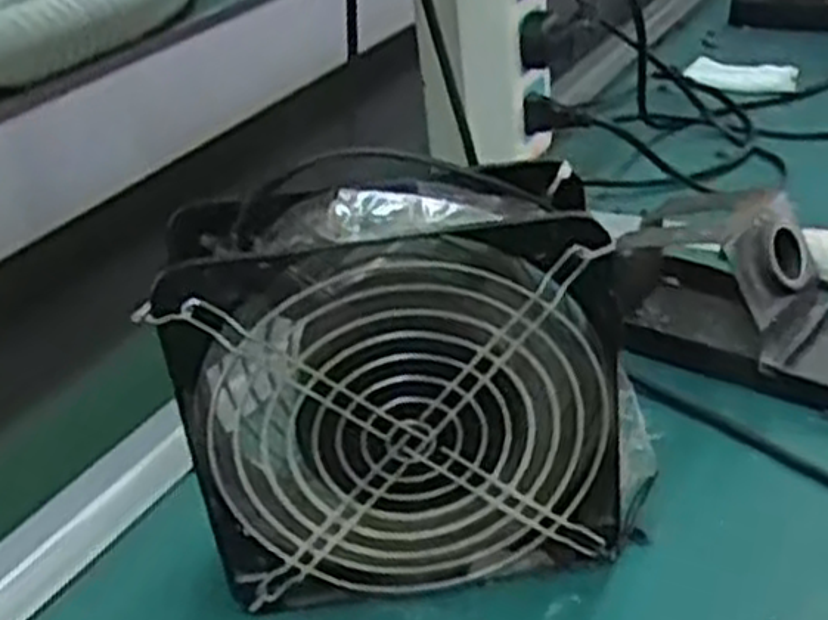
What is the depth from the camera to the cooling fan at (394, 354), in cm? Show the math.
Edges: (176, 406), (621, 321)
Actual span across the line of sight ≈ 16.5 cm
Apparent span = sqrt((621 - 176)^2 + (406 - 321)^2) = 453 px
Focal length ≈ 1100 px
Depth = focal length * actual span / apparent span = 1100 * 16.5 / 453 = 40.1 cm
